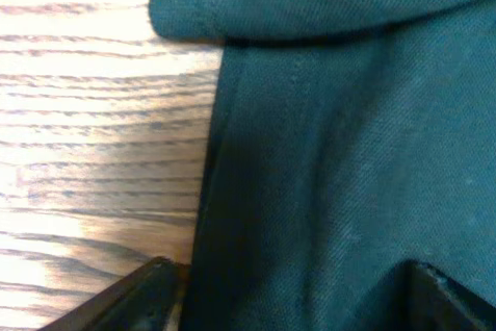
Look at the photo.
<question>Report the distance the cloth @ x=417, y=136 lies ahead of the fingertips along the gripper's heading. Give it in centimetres. Reply in plain English.</question>
<answer>Close to 1.1 cm.</answer>
<question>How far must the arm move sideways so the gripper is aligned with the cloth, in centimetres? Reply in plain English.</question>
<answer>Just about 3.3 cm right.</answer>
